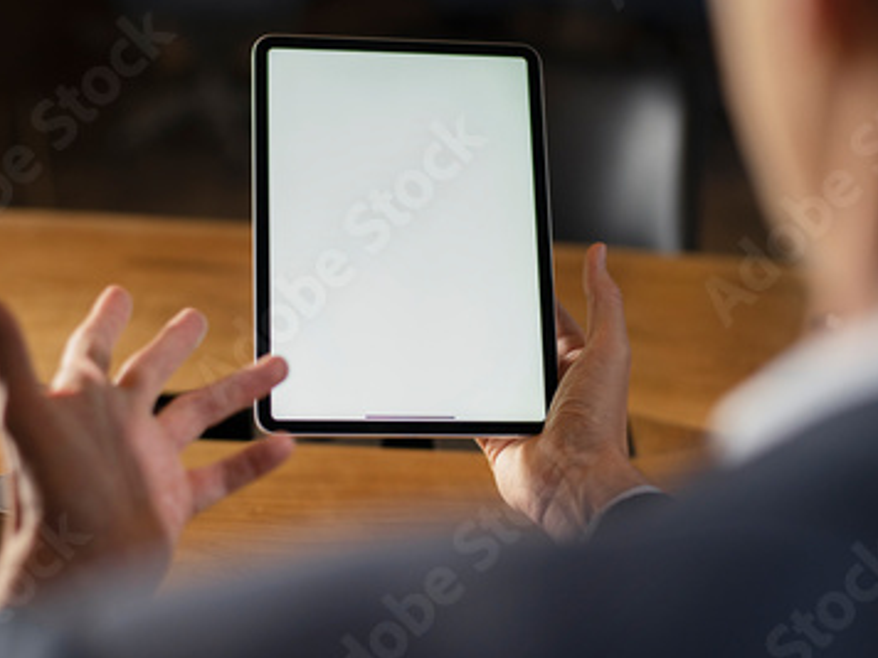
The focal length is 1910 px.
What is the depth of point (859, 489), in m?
0.789
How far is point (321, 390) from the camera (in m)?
1.269
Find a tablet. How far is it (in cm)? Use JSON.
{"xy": [403, 235], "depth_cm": 129.0}
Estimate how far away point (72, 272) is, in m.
1.759
